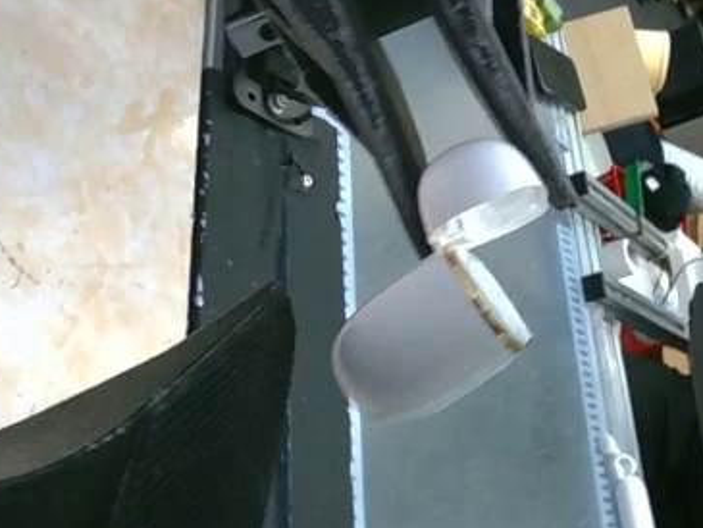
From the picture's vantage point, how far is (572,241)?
88.7 centimetres

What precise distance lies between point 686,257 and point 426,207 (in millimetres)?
1020

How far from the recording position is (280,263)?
518mm

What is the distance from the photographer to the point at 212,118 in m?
0.511

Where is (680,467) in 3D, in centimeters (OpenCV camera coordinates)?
(38.7, 24.1, 94.9)

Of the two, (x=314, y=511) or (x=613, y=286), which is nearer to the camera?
(x=314, y=511)

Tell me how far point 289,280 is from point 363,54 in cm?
36.5

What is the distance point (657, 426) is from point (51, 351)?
76.1 cm

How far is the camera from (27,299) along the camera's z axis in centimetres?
39.1

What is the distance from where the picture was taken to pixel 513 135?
0.168m

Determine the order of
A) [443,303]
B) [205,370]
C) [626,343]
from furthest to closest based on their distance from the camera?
[626,343], [443,303], [205,370]

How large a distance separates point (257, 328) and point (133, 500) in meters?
0.044

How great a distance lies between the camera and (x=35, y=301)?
0.394 meters

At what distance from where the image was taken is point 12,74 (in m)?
0.416

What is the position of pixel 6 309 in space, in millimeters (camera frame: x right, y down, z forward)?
(-143, 18, 383)

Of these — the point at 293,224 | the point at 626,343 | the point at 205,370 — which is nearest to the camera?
the point at 205,370

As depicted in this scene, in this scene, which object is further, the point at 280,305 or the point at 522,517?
the point at 522,517

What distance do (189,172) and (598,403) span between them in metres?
0.504

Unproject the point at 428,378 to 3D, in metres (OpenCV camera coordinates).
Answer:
(0.013, 0.019, 0.139)

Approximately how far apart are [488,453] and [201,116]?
0.326m

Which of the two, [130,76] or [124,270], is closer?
[124,270]

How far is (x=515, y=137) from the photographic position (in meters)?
0.168

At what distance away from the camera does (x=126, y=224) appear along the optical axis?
0.443 meters
